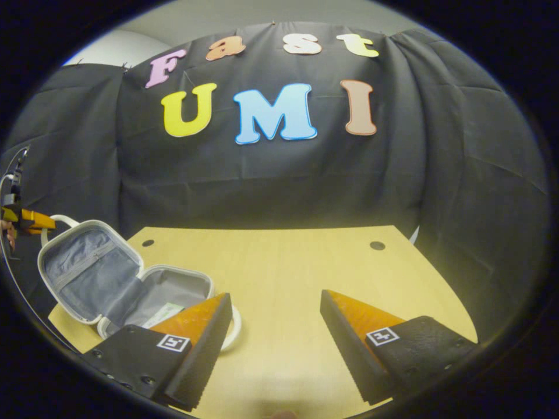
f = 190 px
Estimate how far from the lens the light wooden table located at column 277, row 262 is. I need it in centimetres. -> 52.9
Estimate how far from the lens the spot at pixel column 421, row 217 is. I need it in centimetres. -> 74.9
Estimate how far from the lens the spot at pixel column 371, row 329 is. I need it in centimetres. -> 7.5
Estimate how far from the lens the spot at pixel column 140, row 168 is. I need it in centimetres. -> 76.3
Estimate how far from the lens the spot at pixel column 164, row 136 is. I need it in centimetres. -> 71.0
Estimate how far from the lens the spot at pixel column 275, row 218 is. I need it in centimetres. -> 81.5
